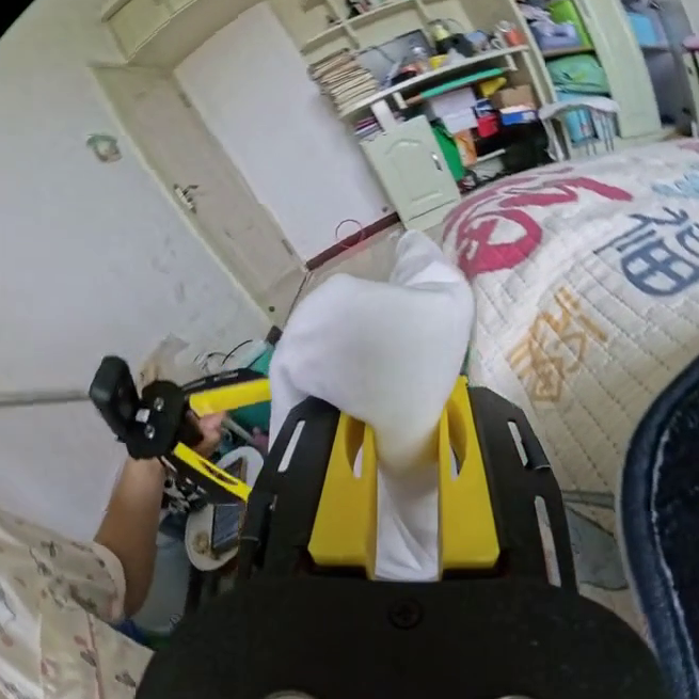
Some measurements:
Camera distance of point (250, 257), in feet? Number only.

6.1

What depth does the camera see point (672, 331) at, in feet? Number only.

0.3

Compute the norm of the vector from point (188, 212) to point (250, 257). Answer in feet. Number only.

1.6

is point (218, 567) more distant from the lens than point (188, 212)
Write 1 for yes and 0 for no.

0

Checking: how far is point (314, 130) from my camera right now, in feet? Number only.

6.1

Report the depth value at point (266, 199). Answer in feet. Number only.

7.2

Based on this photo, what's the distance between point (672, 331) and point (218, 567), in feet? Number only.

2.2

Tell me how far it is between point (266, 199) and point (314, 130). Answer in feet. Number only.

2.0

